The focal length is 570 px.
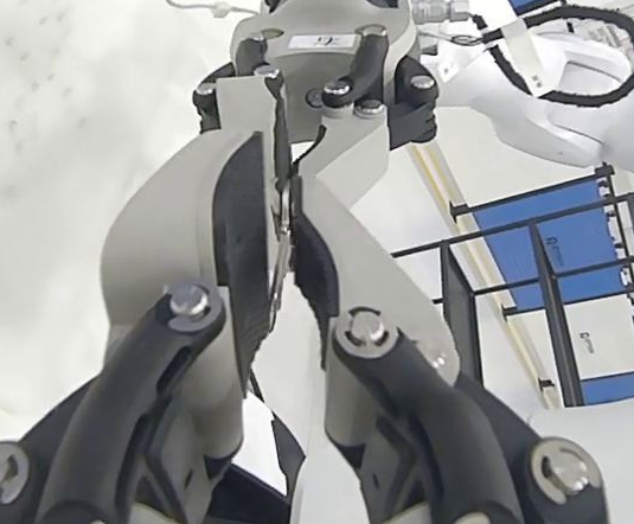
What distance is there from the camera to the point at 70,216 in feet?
0.97

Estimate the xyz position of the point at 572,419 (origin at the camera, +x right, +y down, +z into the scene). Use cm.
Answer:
(20.6, 12.6, 47.7)

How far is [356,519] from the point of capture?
1.533 ft

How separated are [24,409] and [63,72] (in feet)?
0.59

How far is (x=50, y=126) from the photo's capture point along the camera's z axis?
11.38 inches

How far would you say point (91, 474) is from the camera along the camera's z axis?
0.07 m

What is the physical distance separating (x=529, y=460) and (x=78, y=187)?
0.28 m

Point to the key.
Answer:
[277, 256]

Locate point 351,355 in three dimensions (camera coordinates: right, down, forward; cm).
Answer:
(0.5, 1.4, 9.2)

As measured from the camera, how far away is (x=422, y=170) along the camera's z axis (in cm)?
425.5

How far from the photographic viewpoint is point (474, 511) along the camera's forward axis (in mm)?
70

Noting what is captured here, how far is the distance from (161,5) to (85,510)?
1.389 feet

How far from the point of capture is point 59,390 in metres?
0.28

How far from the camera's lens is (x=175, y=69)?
0.42 m
